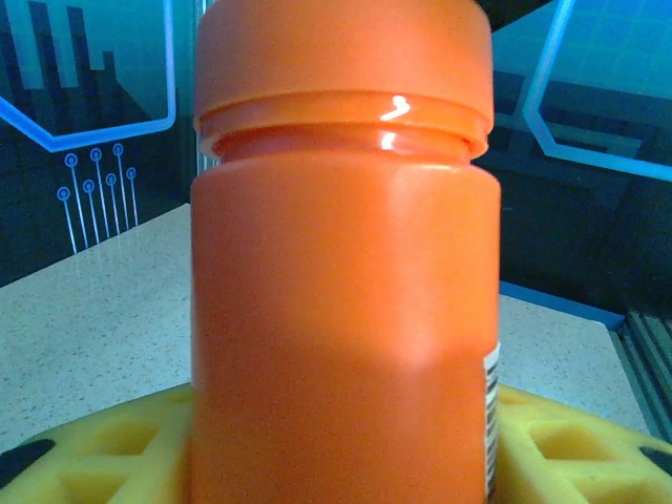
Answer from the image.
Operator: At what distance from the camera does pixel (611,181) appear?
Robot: 55.2 centimetres
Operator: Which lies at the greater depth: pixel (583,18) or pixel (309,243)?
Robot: pixel (583,18)
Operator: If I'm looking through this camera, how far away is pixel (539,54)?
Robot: 52.6 centimetres
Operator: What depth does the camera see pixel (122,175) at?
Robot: 59.0 centimetres
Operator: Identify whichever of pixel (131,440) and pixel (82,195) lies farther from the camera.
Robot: pixel (82,195)
